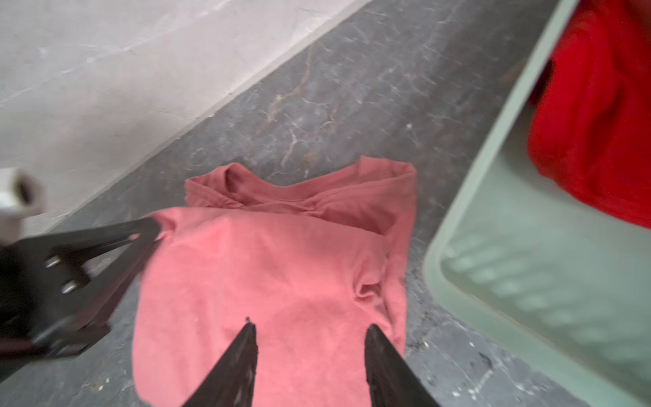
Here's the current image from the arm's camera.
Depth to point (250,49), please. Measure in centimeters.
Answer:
around 30.5 cm
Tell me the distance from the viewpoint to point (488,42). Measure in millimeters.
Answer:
around 211 mm
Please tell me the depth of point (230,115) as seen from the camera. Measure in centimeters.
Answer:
around 31.4 cm
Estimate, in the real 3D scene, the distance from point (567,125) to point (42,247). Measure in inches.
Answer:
around 14.3 in
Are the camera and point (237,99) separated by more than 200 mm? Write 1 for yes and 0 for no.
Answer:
1
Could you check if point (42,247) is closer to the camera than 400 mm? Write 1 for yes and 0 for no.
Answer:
1
